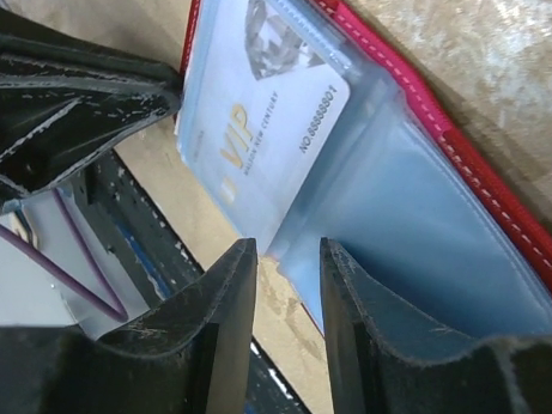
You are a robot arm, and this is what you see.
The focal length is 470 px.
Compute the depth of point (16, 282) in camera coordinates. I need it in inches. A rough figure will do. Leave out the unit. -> 99
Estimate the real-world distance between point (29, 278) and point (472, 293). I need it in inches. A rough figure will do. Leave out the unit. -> 110
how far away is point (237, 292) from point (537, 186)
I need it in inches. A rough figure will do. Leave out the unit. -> 3
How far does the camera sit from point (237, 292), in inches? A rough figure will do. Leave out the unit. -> 4
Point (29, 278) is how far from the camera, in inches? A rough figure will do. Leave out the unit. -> 100
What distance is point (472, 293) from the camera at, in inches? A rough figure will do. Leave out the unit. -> 4
